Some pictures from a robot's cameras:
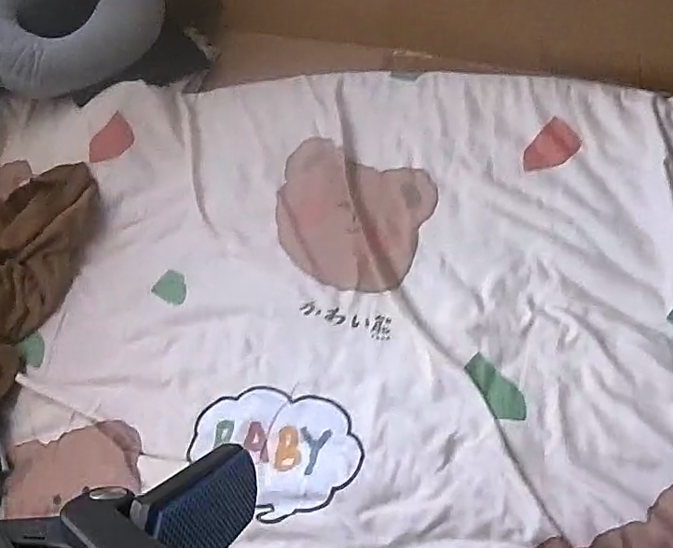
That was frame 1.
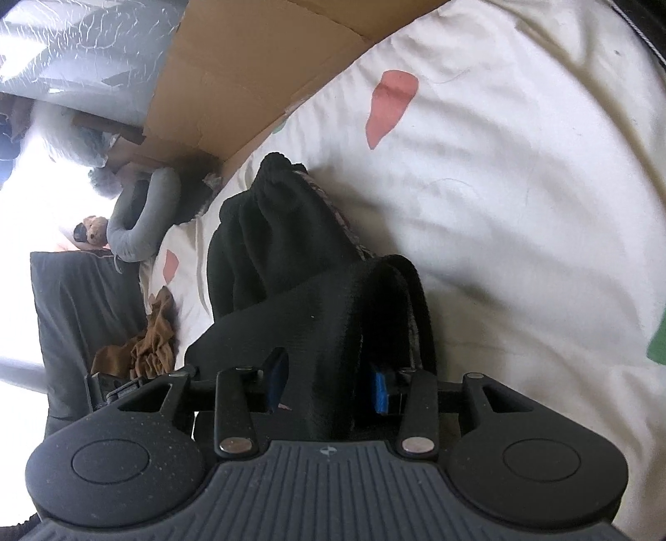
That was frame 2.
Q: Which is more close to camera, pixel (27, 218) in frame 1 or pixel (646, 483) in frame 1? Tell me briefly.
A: Pixel (646, 483) in frame 1.
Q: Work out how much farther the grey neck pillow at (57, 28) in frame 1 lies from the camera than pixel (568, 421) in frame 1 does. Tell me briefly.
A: Approximately 35.2 cm.
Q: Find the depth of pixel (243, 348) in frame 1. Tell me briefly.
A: Depth: 69.6 cm.
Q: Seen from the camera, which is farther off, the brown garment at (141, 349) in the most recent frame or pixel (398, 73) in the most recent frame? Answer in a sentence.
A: It would be the brown garment at (141, 349) in the most recent frame.
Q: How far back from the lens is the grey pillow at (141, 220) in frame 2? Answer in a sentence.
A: The grey pillow at (141, 220) in frame 2 sits about 62.3 cm away.
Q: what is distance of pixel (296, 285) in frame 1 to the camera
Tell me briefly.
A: 71.3 cm.
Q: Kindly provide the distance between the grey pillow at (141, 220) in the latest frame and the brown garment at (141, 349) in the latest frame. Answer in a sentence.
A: The distance is about 30.3 cm.
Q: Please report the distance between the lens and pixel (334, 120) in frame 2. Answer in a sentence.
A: I'd say 28.0 cm.
